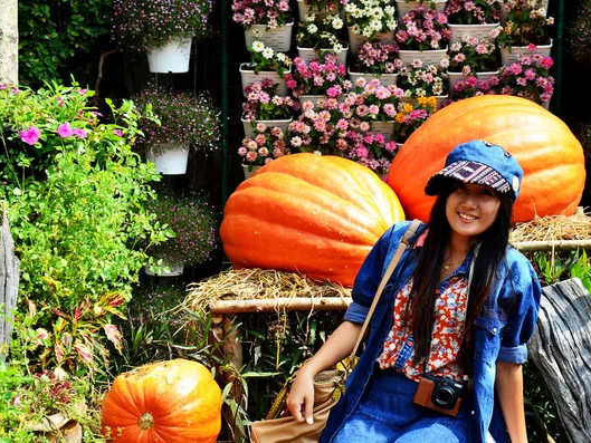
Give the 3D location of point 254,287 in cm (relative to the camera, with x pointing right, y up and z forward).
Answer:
(-17, -27, 374)

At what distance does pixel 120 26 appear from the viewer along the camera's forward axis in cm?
495

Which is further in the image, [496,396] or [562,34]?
[562,34]

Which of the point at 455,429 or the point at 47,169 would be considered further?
the point at 47,169

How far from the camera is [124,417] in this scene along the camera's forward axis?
338cm

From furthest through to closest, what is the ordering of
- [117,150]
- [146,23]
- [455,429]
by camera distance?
[146,23], [117,150], [455,429]

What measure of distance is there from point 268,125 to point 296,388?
252cm

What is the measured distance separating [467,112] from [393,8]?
3.60ft

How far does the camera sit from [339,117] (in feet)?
16.5

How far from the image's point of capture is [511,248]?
2803 millimetres

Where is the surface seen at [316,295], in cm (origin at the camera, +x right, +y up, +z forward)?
(8, -29, 368)

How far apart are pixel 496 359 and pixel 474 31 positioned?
8.90 ft

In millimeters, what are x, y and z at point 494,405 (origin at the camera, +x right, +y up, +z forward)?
(592, -549, 2769)

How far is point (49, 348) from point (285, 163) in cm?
130

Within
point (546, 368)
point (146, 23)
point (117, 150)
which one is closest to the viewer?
point (546, 368)

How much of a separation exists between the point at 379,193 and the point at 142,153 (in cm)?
171

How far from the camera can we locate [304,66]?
5.02 meters

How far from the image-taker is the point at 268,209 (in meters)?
3.86

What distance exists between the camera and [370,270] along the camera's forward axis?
293cm

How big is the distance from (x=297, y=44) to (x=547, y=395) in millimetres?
2584

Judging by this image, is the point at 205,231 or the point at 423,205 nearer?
the point at 423,205

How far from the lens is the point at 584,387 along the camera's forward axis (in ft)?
10.5

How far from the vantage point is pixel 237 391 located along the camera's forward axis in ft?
12.0
